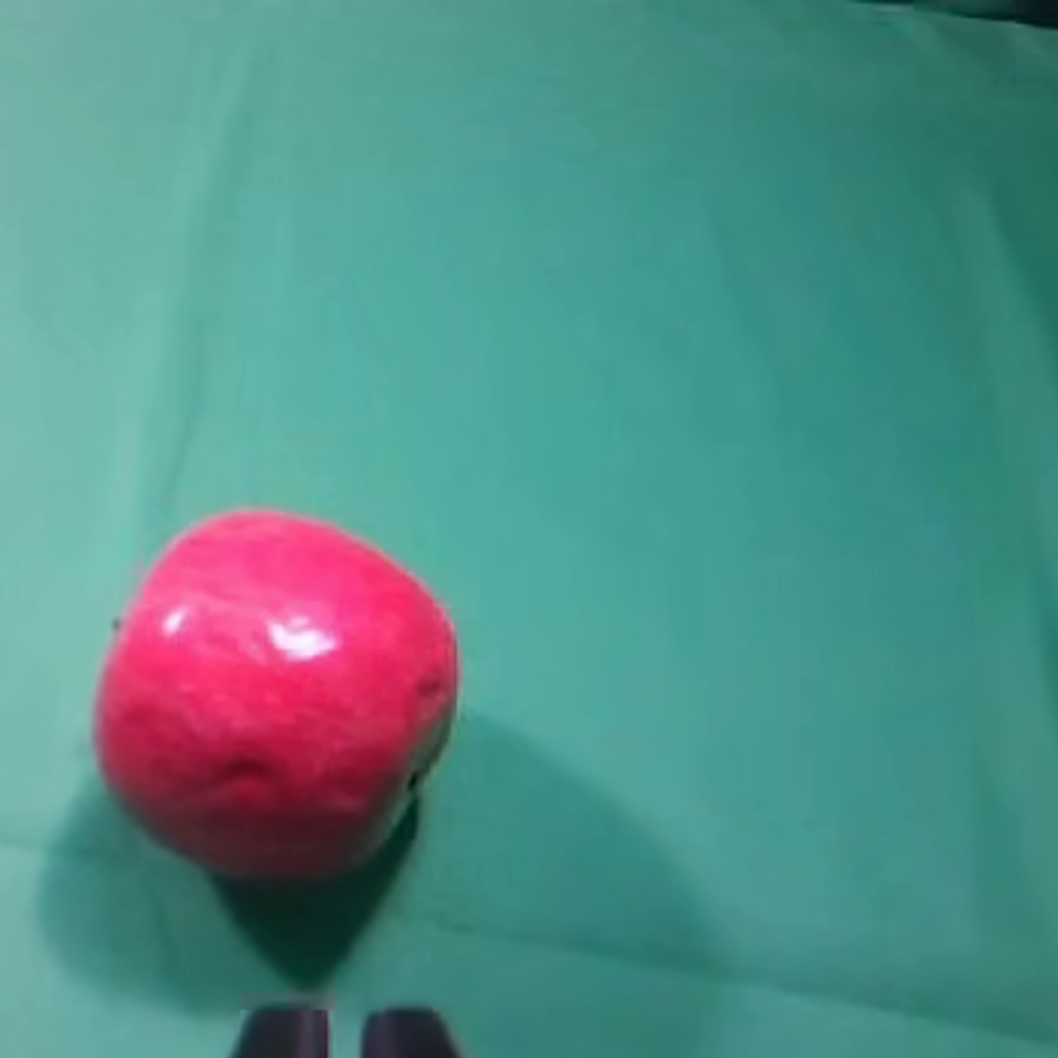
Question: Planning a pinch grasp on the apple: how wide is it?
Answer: 0.072 m

